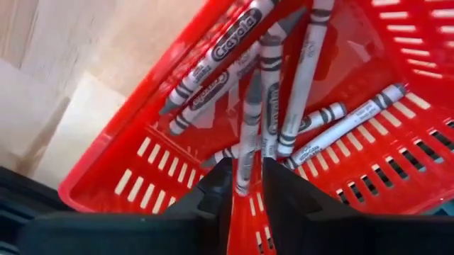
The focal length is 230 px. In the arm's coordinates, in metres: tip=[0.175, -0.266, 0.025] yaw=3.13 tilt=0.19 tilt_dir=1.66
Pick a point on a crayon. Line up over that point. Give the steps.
Crayon: pixel (320, 13)
Spot straight below the gripper: (245, 142)
Offset right in the image ≈ 0.032 m
Offset up in the image ≈ 0.064 m
Image right, in the arm's axes = (cos(yaw), sin(yaw)) = (cos(3.13), sin(3.13)) = (-1.000, 0.012)
Image up, in the arm's axes = (-sin(yaw), cos(yaw)) = (-0.012, -1.000)
Move = offset right × image right + offset up × image up = 0.032 × (-1.000, 0.012) + 0.064 × (-0.012, -1.000) = (-0.033, -0.064) m
New position = tip + move = (0.175, -0.266) + (-0.033, -0.064) = (0.142, -0.330) m
Length of the move = √((-0.033)² + (-0.064)²) = 0.072 m
Already lined up (within 0.02 m)? 0.072 ≥ 0.02, so no
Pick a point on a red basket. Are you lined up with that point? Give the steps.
Red basket: pixel (384, 170)
Spot straight below the gripper: (245, 142)
Offset right in the image ≈ 0.065 m
Offset up in the image ≈ -0.001 m
Image right, in the arm's axes = (cos(yaw), sin(yaw)) = (cos(3.13), sin(3.13)) = (-1.000, 0.012)
Image up, in the arm's axes = (-sin(yaw), cos(yaw)) = (-0.012, -1.000)
Move = offset right × image right + offset up × image up = 0.065 × (-1.000, 0.012) + (-0.001) × (-0.012, -1.000) = (-0.065, 0.002) m
New position = tip + move = (0.175, -0.266) + (-0.065, 0.002) = (0.110, -0.264) m
Length of the move = √((-0.065)² + 0.002²) = 0.065 m
Lined up (within 0.02 m)? 0.065 ≥ 0.02, so no
